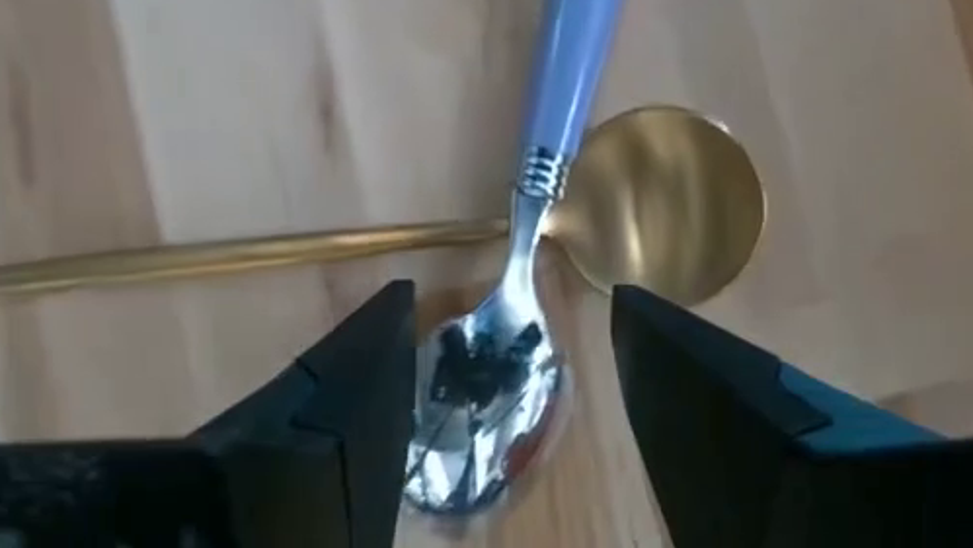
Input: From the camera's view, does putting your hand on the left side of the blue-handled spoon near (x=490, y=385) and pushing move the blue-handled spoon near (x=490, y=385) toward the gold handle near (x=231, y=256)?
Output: No
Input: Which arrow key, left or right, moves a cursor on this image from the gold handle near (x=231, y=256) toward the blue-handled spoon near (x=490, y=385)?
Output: Right
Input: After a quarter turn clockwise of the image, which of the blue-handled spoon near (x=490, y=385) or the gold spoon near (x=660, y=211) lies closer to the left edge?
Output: The blue-handled spoon
